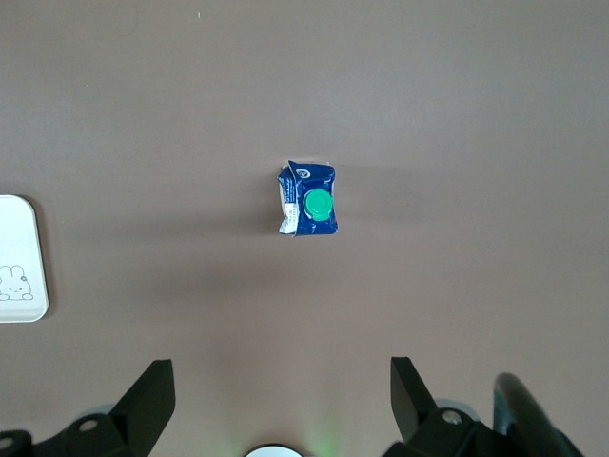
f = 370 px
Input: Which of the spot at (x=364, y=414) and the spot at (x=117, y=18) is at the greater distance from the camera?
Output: spot at (x=364, y=414)
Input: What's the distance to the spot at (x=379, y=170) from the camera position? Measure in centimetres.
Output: 59.6
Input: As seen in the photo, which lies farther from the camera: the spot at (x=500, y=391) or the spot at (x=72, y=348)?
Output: spot at (x=72, y=348)
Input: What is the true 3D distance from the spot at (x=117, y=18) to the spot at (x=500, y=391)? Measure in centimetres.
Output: 66.2
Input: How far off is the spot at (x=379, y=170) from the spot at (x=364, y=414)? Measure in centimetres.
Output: 45.0
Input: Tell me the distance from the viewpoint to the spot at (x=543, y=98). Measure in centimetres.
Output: 57.5
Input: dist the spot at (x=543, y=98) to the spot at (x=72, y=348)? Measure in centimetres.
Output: 90.0
